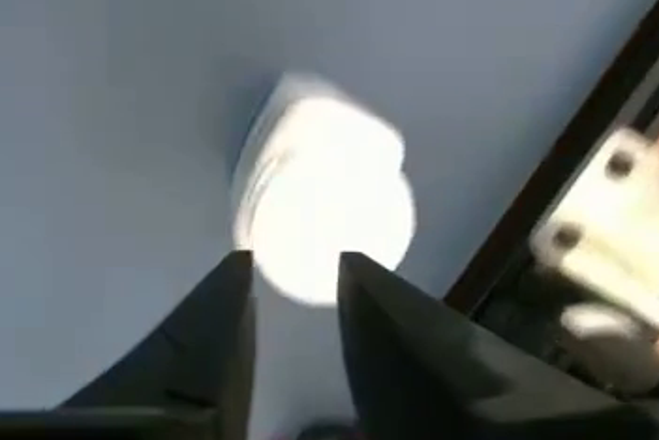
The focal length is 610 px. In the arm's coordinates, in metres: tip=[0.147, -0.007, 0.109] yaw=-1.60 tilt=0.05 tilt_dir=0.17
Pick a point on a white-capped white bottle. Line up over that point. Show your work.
White-capped white bottle: pixel (321, 204)
Where the gripper would land: (297, 216)
Gap right in the picture: about 0.005 m
Gap up in the picture: about 0.002 m
Picture right, in the arm's axes = (cos(yaw), sin(yaw)) = (cos(-1.60), sin(-1.60)) = (-0.029, -1.000)
Picture up, in the arm's axes = (-sin(yaw), cos(yaw)) = (1.000, -0.029)
Move = gap right * picture right + gap up * picture up = 0.005 * (-0.029, -1.000) + 0.002 * (1.000, -0.029) = (0.002, -0.005) m
Goal = tip + move = (0.147, -0.007) + (0.002, -0.005) = (0.149, -0.012) m
Length of the move = sqrt(0.002^2 + (-0.005)^2) = 0.005 m
Lined up before the move (within 0.02 m)? 0.005 < 0.02, so yes
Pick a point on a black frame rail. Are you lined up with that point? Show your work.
Black frame rail: pixel (631, 111)
Where the gripper would land: (297, 216)
Gap right in the picture: about 0.121 m
Gap up in the picture: about 0.009 m
Picture right, in the arm's axes = (cos(yaw), sin(yaw)) = (cos(-1.60), sin(-1.60)) = (-0.029, -1.000)
Picture up, in the arm's axes = (-sin(yaw), cos(yaw)) = (1.000, -0.029)
Move = gap right * picture right + gap up * picture up = 0.121 * (-0.029, -1.000) + 0.009 * (1.000, -0.029) = (0.005, -0.121) m
Goal = tip + move = (0.147, -0.007) + (0.005, -0.121) = (0.152, -0.128) m
Length of the move = sqrt(0.005^2 + (-0.121)^2) = 0.121 m
Lined up (within 0.02 m)? 0.121 >= 0.02, so no
